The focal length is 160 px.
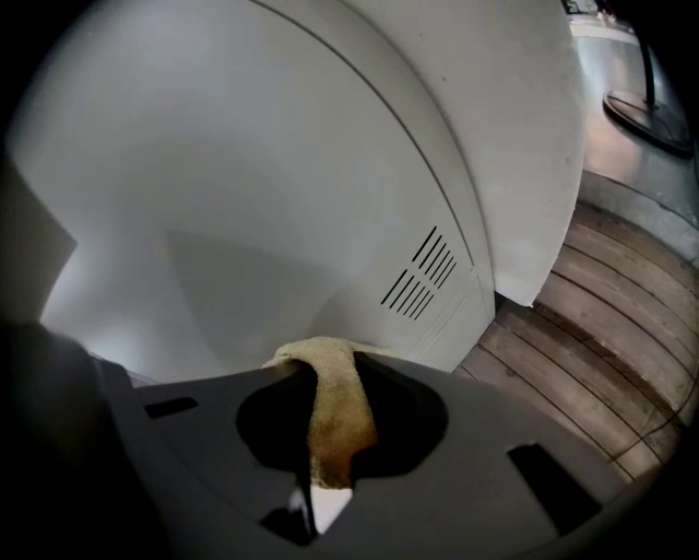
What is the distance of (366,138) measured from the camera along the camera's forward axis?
5.9 centimetres

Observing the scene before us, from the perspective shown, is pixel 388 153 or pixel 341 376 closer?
pixel 388 153

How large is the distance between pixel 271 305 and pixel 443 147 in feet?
0.44

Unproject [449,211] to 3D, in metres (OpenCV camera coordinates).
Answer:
(0.072, -0.047, 0.104)

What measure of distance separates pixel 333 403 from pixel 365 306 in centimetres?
6.3

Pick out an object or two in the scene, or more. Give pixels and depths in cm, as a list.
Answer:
- cloth (333, 406): 8.3 cm
- door (273, 198): 5.5 cm

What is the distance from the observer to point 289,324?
0.08 metres

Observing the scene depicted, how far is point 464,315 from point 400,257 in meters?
0.20

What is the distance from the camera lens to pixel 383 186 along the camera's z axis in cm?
7.4

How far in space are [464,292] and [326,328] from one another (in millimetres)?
175

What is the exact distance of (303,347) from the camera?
0.09m

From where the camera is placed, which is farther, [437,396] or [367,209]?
[367,209]

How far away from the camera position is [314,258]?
0.07 m

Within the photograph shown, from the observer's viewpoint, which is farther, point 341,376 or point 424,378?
point 341,376

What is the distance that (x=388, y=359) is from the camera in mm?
89

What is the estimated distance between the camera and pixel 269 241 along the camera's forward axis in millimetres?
62

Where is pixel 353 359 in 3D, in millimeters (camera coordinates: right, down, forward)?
(2, 51, 96)

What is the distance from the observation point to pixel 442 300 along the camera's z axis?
156 mm
